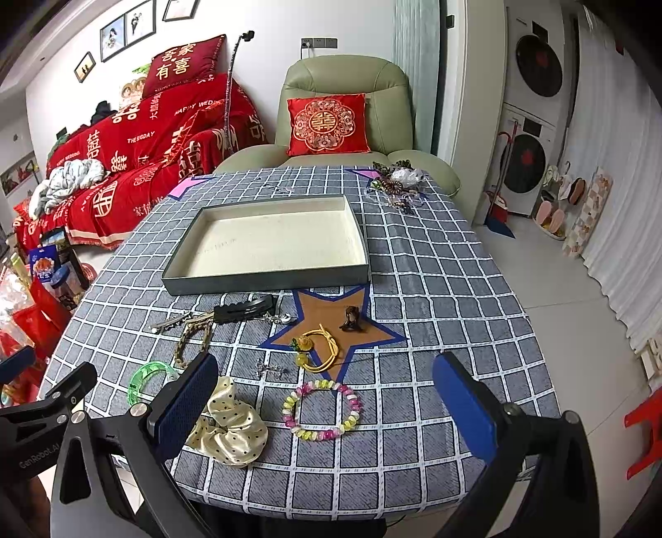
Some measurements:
**Looking at this photo, would you say the green armchair near (389, 110) is nearer to the camera than the cream dotted scrunchie near (230, 421)? True or false?**
False.

**Depth estimate for pixel (234, 405), please. Reply in plain English.**
Looks like 0.195 metres.

**What's the depth to pixel (260, 369)? Reply in plain English.**
The camera is 0.255 metres from pixel (260, 369).

**How far from the camera would you say pixel (455, 105) is? Reply in plain English.**
I'd say 0.952 metres.

